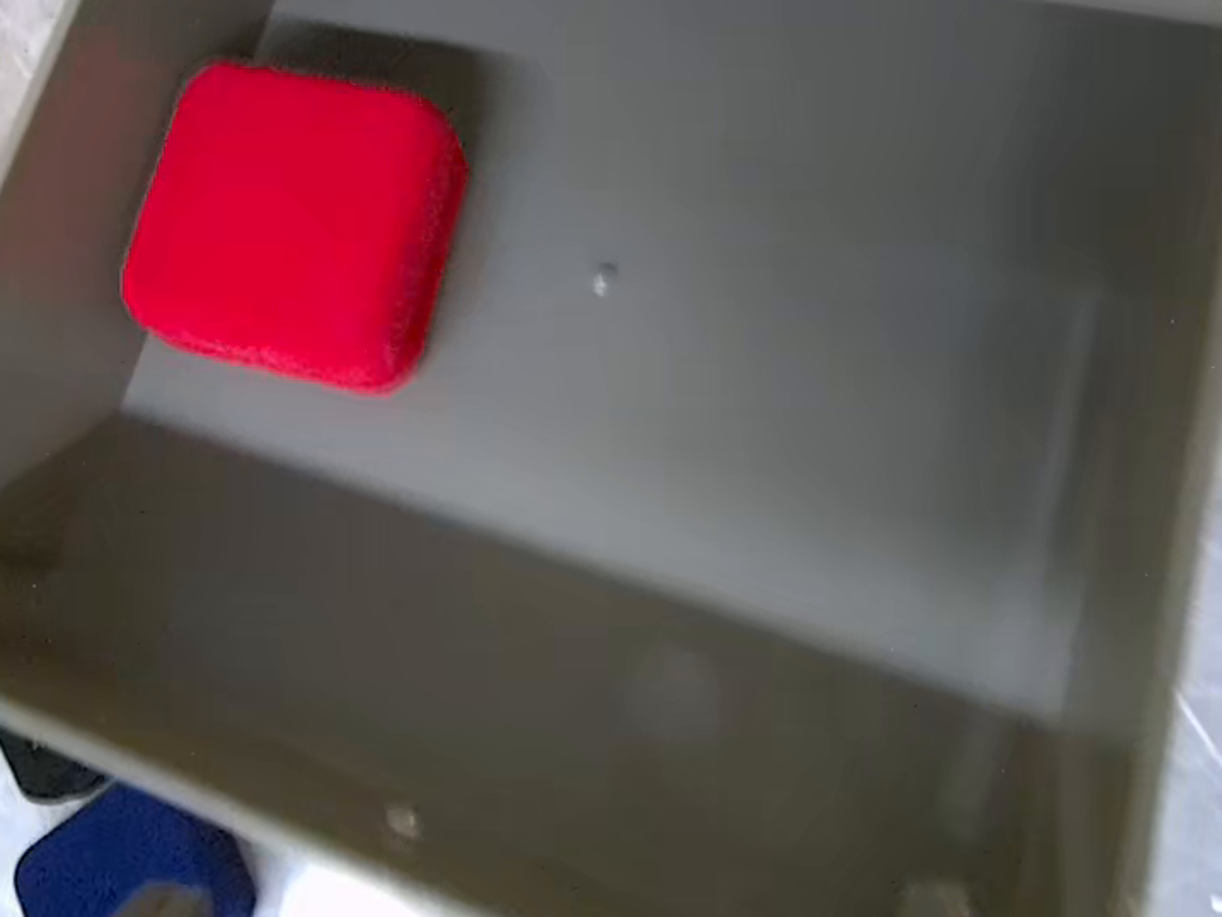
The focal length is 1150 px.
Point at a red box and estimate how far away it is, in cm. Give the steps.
Pixel: (288, 253)
Edges: (150, 185), (446, 259)
Size in the image = √((446 − 150)² + (259 − 185)²) = 305 px
Physical size ≈ 6.0 cm
Distance = focal length × physical size / size in the image = 1150 × 6.0 / 305 = 22.6 cm
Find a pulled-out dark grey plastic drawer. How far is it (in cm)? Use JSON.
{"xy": [687, 629], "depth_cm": 20.6}
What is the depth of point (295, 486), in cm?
23.0
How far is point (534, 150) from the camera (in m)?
0.235
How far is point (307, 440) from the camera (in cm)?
23.1
